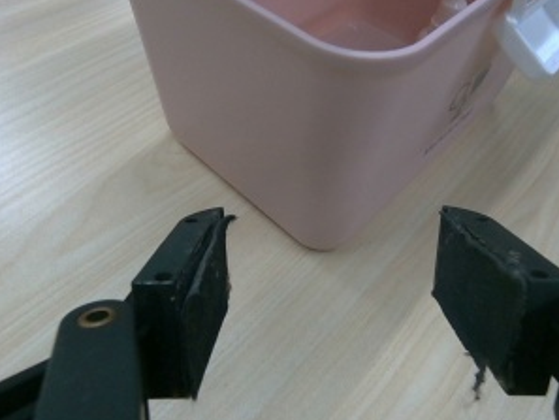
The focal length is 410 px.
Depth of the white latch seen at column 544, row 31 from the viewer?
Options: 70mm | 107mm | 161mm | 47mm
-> 161mm
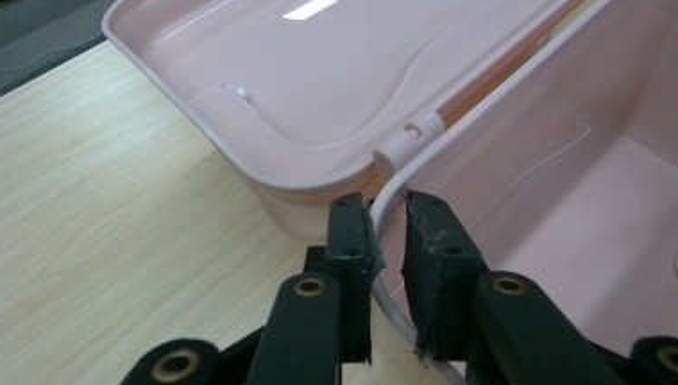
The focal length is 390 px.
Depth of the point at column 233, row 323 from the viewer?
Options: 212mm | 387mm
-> 212mm
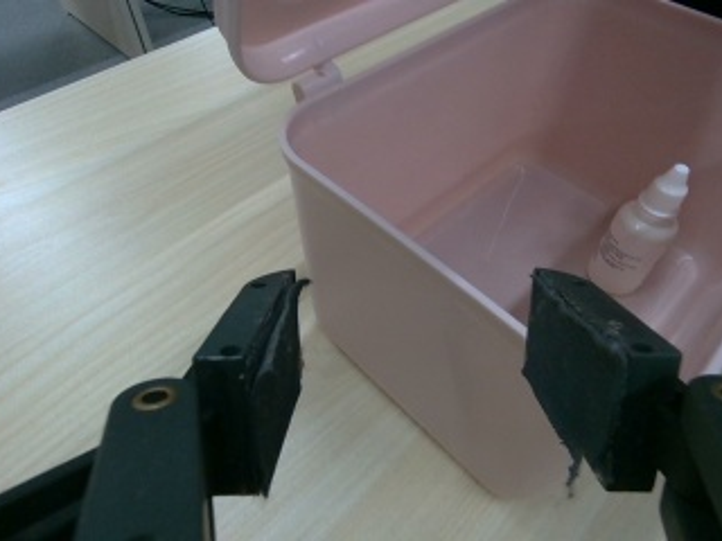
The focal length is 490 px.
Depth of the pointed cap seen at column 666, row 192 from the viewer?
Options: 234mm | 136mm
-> 234mm
